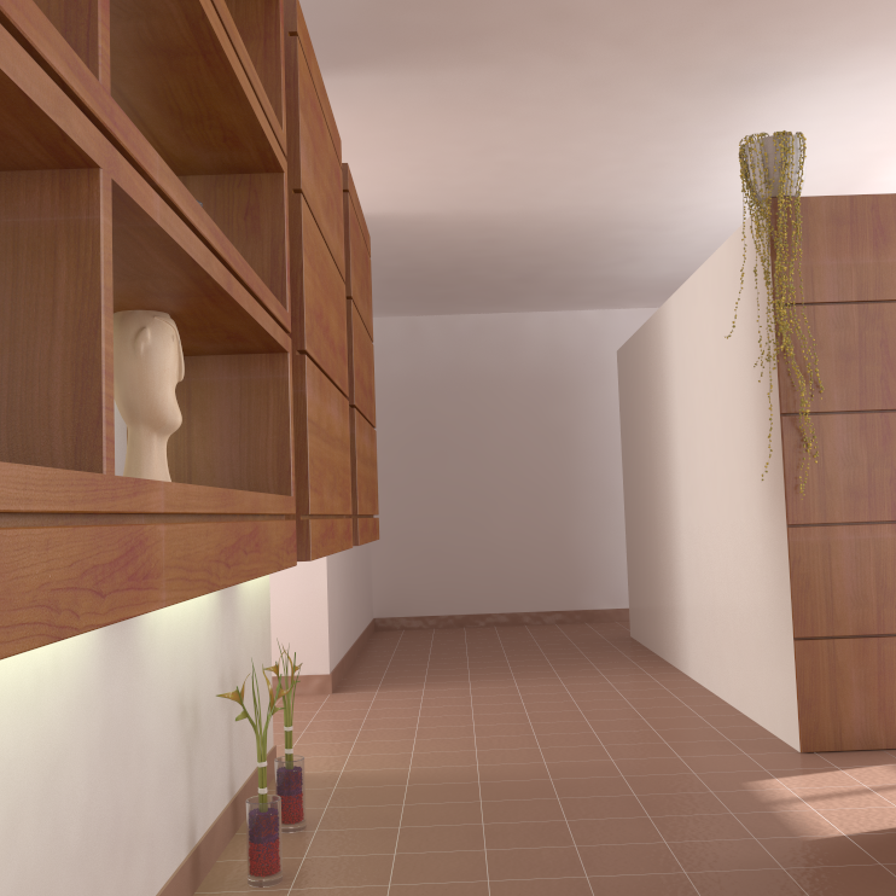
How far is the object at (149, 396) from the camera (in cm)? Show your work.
Edges: (149, 311), (149, 479)
Actual span ≈ 24.6 cm
Span in the image = 479 - 311 = 168 px
Focal length ≈ 1070 px
Depth = focal length * actual span / span in the image = 1070 * 24.6 / 168 = 156.7 cm
